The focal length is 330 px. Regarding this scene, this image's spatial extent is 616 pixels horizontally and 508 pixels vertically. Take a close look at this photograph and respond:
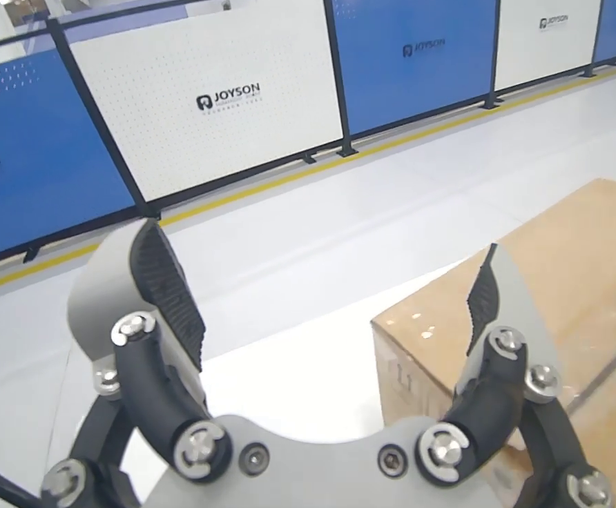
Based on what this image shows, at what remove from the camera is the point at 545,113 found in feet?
7.933

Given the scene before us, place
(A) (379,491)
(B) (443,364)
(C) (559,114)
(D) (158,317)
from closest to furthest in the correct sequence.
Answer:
(A) (379,491) → (D) (158,317) → (B) (443,364) → (C) (559,114)

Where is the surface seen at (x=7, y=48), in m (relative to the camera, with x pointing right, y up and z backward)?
(-1.497, 1.008, -1.515)

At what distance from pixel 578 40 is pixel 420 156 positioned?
237.5 cm

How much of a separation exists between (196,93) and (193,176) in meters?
0.519

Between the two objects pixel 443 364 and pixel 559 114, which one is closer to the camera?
pixel 443 364

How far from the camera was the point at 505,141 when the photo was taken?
215.5cm

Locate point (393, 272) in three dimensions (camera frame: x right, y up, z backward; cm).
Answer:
(35.5, -7.8, -136.3)

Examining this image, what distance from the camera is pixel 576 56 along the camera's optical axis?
2.882 metres

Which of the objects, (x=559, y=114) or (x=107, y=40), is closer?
(x=107, y=40)

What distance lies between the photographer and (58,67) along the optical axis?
1.589m

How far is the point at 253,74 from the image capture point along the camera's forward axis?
198.6 cm

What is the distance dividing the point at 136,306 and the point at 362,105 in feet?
8.470

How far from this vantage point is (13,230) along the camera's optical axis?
190.6 centimetres

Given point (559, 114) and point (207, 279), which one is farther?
point (559, 114)

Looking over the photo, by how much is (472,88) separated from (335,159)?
1.400 m

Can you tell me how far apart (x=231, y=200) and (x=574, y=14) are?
3529 millimetres

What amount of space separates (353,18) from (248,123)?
975 mm

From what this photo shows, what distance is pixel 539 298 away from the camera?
0.714 ft

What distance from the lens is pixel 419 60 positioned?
234.2 centimetres

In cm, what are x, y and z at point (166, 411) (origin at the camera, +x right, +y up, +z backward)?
(-3.0, -3.3, -7.3)

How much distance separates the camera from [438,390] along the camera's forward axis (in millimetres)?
196

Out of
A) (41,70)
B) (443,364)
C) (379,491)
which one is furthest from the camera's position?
(41,70)
